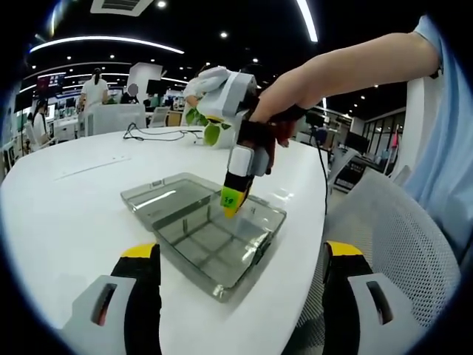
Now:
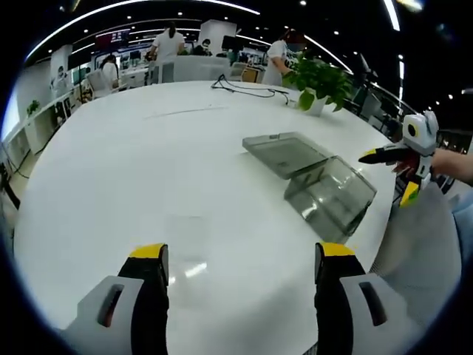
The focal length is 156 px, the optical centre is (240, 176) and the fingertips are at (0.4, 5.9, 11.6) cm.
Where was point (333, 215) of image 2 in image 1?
[227, 256]
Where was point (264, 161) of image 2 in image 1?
[137, 214]
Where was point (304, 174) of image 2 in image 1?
[179, 220]
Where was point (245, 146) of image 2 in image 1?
[123, 200]
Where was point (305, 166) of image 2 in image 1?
[176, 211]
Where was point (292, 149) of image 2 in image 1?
[179, 192]
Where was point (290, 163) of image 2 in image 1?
[165, 210]
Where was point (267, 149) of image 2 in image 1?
[145, 199]
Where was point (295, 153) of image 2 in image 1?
[180, 196]
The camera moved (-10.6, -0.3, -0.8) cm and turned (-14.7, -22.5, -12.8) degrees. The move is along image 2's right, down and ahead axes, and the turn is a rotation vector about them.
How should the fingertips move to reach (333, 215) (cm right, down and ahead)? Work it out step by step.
Same point in image 1: (227, 256)
Lens distortion: too large to triangulate
Depth by eye ≈ 21.4 cm
Right of the camera ≈ 15.0 cm
Down from the camera ≈ 6.3 cm
Offset = (right, down, depth) - fingertips = (15.0, 6.3, 21.4) - (0.4, 5.9, 11.6) = (14.6, 0.4, 9.8) cm
Is that point where the fingertips would close? no
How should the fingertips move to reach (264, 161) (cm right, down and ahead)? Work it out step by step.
Same point in image 1: (137, 214)
Lens distortion: too large to triangulate
Depth by eye ≈ 24.3 cm
Right of the camera = (x - centre x) * depth / focal length = (264 - 240) * 24.3 / 156 = 3.7 cm
Down from the camera = (y - centre y) * depth / focal length = (161 - 176) * 24.3 / 156 = -2.3 cm
Offset = (right, down, depth) - fingertips = (3.7, -2.3, 24.3) - (0.4, 5.9, 11.6) = (3.3, -8.2, 12.7) cm
Is that point where the fingertips would close? no
